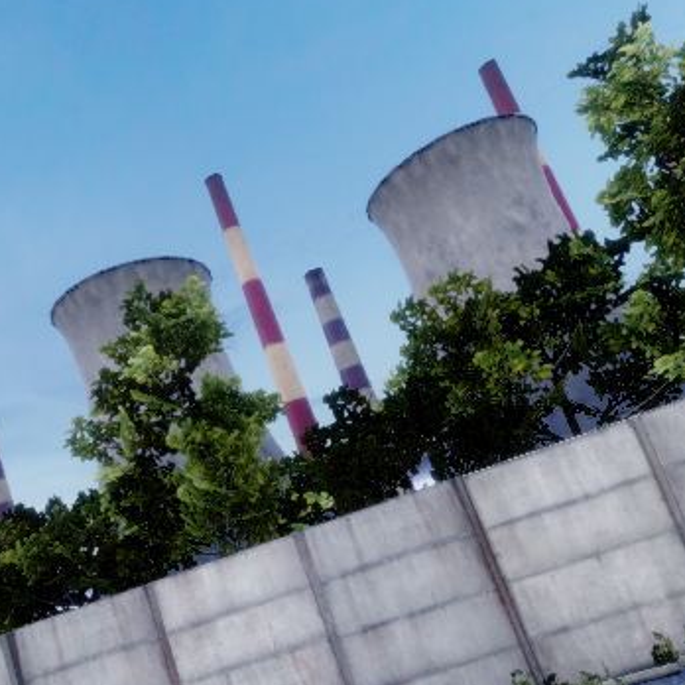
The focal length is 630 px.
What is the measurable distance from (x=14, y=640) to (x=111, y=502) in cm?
344

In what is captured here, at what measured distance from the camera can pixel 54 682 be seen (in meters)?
10.2

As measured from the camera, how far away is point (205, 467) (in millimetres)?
11507

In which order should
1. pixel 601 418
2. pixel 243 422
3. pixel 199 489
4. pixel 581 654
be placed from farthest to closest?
pixel 601 418 → pixel 243 422 → pixel 199 489 → pixel 581 654

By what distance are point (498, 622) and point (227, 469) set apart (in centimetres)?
569

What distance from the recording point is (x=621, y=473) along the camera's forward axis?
1082 centimetres

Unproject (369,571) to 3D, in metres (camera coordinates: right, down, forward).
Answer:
(0.41, 3.98, 10.59)

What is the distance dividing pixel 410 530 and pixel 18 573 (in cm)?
897

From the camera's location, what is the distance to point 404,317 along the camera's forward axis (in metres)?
17.7

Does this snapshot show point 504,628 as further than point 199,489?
No

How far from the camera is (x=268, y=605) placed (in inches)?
414

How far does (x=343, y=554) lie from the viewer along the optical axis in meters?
10.7

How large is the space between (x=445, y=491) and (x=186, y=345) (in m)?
6.85

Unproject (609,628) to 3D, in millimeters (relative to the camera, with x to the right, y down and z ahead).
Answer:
(4152, 4627, 10325)

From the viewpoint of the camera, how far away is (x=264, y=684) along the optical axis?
10.1 metres

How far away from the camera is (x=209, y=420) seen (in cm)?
1352

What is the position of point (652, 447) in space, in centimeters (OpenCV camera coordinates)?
(483, 179, 1086)

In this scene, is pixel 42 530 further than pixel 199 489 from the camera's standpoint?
Yes

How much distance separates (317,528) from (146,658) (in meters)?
3.89

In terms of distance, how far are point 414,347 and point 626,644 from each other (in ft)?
29.7

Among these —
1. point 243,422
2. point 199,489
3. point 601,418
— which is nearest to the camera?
point 199,489

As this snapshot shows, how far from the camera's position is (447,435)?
739 inches

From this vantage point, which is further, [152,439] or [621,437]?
[152,439]
